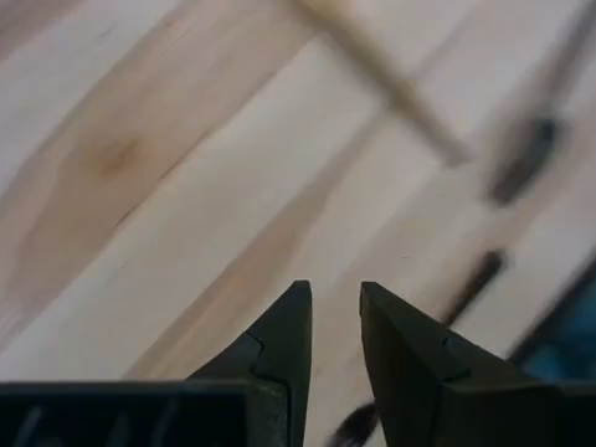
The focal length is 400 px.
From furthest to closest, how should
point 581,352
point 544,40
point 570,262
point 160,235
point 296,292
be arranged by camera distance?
point 581,352 > point 570,262 > point 544,40 > point 160,235 > point 296,292

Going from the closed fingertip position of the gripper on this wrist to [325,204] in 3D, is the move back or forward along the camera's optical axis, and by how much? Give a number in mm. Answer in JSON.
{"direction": "forward", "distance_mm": 82}

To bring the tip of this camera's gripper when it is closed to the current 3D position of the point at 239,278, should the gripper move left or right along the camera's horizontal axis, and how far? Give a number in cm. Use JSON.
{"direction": "left", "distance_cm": 3.8}

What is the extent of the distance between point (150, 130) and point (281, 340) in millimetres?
117

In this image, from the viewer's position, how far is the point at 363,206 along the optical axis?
0.651 feet

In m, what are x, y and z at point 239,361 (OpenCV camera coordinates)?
(-0.009, 0.022, 0.063)

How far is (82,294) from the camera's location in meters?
0.164

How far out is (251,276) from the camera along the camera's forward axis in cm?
18.8

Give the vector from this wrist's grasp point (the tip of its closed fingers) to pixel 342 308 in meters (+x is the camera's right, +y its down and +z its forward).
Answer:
(0.012, 0.024, 0.101)

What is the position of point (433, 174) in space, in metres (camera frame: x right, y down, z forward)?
(0.070, -0.025, 0.208)

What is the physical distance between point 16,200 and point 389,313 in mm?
141

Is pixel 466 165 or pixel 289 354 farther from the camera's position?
pixel 466 165

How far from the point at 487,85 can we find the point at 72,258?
0.209m

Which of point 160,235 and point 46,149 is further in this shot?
point 160,235

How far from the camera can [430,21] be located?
0.184 m

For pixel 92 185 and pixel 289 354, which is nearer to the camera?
pixel 289 354

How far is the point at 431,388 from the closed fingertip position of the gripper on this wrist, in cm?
5.0

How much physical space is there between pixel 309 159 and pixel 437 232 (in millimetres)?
87

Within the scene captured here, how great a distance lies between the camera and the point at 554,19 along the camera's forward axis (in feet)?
0.681

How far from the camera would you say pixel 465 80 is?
0.199 m

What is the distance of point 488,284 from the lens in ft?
0.796

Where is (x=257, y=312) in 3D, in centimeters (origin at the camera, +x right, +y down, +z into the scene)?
(-1.9, 4.3, 19.4)

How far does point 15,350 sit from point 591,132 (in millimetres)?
318

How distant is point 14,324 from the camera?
158mm

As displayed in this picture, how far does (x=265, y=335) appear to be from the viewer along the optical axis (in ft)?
0.236

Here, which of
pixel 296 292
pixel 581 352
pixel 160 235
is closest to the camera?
pixel 296 292

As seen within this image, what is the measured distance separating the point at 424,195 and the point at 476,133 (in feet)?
0.141
